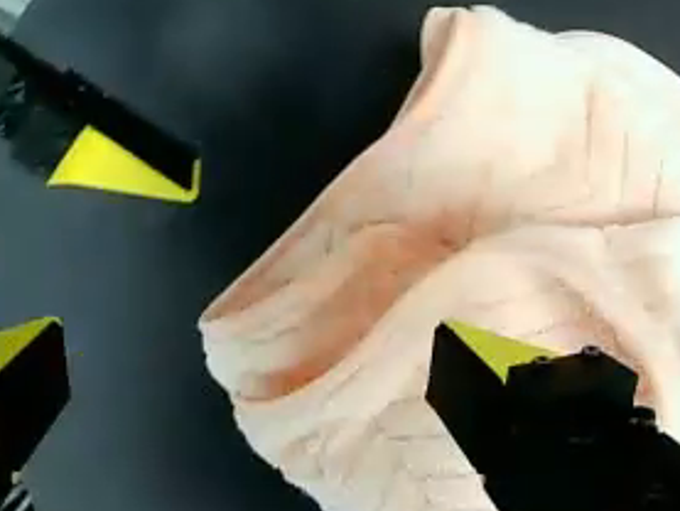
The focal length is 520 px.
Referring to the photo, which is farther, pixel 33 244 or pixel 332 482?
pixel 33 244

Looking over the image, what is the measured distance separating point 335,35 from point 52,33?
0.982 feet

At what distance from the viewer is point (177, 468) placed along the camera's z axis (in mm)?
291

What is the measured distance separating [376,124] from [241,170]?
8.2 cm

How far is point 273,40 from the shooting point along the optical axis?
0.277 m

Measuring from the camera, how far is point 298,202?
26.5 cm

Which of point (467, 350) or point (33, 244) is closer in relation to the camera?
point (467, 350)

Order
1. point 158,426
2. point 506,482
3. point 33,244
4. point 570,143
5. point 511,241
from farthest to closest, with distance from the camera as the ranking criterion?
point 33,244
point 158,426
point 570,143
point 511,241
point 506,482

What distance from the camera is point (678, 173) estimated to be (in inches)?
5.88

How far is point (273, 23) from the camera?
0.278 meters

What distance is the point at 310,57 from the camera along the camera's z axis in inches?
10.47

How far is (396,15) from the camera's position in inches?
9.65

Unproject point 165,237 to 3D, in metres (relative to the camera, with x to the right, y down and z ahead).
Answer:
(-0.106, -0.010, 0.305)

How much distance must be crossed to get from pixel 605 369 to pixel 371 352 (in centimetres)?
7.8

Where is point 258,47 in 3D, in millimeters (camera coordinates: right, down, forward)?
(-46, -120, 282)

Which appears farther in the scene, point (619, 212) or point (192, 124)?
point (192, 124)

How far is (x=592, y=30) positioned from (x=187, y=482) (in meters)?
0.327

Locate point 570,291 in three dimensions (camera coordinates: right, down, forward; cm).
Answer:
(6.5, 1.2, 13.7)

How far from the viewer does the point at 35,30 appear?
0.401m

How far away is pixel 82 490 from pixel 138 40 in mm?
338

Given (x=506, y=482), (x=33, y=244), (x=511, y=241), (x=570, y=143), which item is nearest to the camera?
(x=506, y=482)

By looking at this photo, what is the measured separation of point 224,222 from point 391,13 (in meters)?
0.146

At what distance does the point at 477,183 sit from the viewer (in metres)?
0.171
